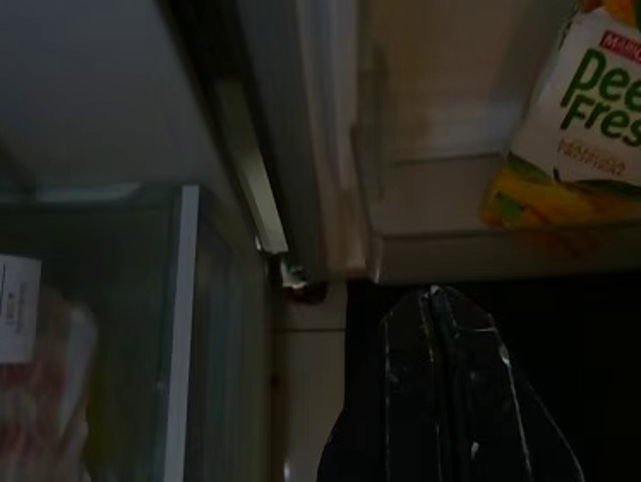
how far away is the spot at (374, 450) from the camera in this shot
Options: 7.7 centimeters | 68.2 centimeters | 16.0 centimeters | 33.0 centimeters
7.7 centimeters
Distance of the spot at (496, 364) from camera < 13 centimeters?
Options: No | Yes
Yes
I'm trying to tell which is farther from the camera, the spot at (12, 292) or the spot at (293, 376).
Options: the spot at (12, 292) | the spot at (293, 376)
the spot at (293, 376)
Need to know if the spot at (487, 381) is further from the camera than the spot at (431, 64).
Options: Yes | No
No
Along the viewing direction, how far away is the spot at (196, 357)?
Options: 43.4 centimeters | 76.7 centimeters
43.4 centimeters
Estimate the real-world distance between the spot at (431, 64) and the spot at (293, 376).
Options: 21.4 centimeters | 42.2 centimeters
42.2 centimeters
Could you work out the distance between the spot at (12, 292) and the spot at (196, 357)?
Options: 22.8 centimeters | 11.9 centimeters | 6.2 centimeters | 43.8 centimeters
11.9 centimeters
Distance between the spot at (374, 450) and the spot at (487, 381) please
1.5 centimeters
